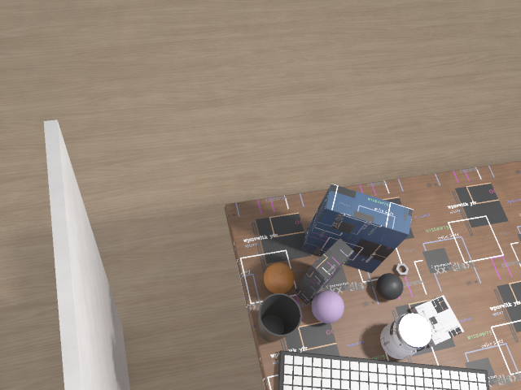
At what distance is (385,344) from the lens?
111.9 cm

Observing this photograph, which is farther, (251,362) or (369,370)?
(251,362)

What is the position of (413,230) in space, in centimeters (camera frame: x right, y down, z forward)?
(35.3, 8.2, 128.1)

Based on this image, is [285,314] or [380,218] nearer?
[380,218]

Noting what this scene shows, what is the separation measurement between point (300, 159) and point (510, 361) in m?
1.413

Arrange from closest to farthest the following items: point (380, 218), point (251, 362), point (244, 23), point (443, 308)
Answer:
point (380, 218) → point (443, 308) → point (251, 362) → point (244, 23)

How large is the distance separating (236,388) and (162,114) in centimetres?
120.4

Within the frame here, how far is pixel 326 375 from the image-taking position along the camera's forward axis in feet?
3.555

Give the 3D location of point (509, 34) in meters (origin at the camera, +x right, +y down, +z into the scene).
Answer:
(1.349, -0.872, 3.001)

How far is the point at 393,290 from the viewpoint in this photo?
1.149 meters

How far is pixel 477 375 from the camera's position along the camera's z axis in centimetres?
112.7

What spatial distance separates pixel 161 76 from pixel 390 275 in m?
1.711

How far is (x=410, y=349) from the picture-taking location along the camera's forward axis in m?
1.064

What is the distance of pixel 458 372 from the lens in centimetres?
112.8

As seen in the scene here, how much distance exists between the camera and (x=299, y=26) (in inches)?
110.45

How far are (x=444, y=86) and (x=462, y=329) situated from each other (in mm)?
1869

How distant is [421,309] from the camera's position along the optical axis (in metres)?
1.165
